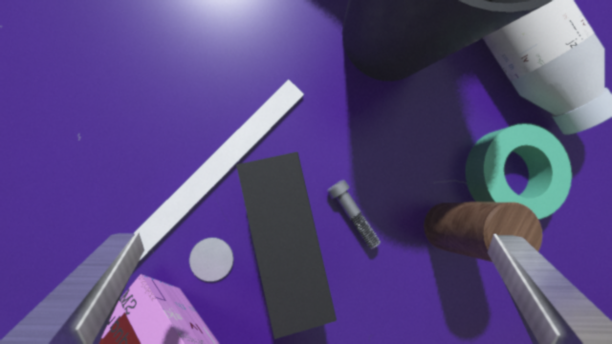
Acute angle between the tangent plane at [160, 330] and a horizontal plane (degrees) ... 44
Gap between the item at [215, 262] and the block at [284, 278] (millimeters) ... 14
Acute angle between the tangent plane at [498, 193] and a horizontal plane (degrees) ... 0
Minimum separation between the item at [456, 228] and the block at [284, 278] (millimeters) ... 72
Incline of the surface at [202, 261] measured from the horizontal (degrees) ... 0
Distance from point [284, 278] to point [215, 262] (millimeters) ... 58
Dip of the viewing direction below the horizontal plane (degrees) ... 81
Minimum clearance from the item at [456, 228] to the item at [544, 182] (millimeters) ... 11
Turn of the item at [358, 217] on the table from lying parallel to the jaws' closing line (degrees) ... 56
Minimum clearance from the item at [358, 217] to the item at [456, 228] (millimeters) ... 30
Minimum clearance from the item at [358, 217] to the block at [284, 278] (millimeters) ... 17
